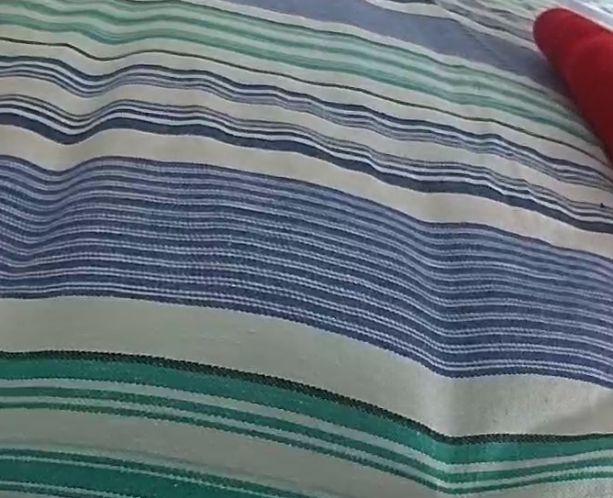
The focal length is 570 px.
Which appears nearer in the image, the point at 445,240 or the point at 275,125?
the point at 445,240

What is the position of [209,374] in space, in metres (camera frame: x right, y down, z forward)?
(-0.018, 0.023, 0.101)

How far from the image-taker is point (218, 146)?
16.1 centimetres

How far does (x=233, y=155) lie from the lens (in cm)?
15.7

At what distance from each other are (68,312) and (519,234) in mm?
123

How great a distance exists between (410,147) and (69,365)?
12.8 centimetres

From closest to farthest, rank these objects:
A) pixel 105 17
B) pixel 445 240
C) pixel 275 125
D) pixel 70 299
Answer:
1. pixel 70 299
2. pixel 445 240
3. pixel 275 125
4. pixel 105 17

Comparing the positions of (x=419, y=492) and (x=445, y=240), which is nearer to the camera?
(x=419, y=492)

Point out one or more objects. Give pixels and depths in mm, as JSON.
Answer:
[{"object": "striped bed", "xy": [119, 264], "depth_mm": 118}]

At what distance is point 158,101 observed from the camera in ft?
0.578

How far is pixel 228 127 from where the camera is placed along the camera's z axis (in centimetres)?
16.9

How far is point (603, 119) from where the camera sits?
0.757ft

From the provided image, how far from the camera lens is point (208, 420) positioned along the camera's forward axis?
0.308 ft

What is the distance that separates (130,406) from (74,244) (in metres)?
0.047

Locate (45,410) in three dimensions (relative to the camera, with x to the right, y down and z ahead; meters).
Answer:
(-0.046, 0.028, 0.090)

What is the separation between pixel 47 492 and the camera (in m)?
0.079

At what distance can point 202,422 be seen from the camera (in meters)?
0.093

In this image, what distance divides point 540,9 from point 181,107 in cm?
35.4
